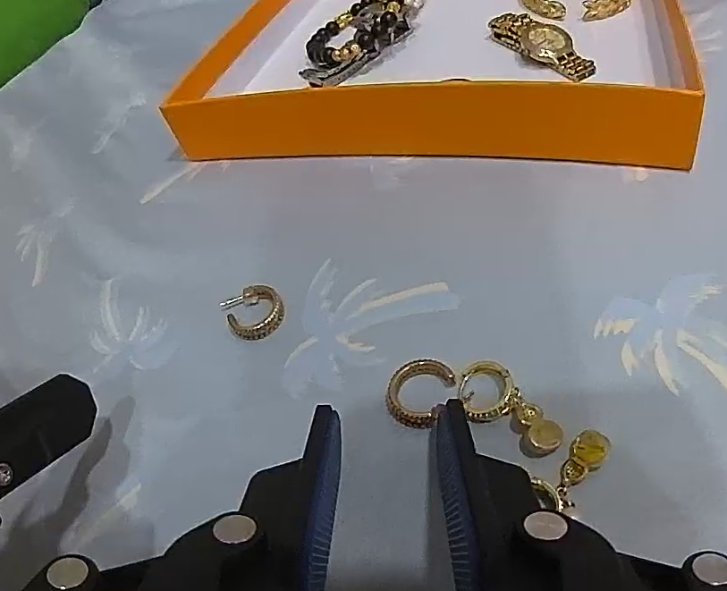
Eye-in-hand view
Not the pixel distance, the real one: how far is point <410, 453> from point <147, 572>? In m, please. Just about 0.072 m.
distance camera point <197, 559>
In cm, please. Maybe 7.1 cm.
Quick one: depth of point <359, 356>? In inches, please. Roughly 5.8 in from the viewpoint.
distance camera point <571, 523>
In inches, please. Around 3.0 in.
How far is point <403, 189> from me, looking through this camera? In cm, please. It's 18.5 cm away.
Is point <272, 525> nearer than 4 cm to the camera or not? No.
